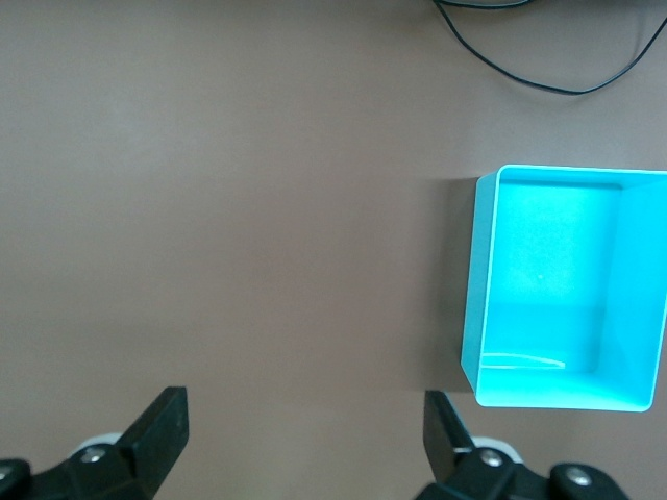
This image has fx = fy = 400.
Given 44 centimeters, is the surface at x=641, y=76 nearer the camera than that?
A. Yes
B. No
B.
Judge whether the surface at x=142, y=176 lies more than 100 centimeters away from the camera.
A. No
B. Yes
A.
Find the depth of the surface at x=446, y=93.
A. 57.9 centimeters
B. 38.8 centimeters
A.
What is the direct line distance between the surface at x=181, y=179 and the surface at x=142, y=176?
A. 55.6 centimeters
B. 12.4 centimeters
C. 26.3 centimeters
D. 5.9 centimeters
D.
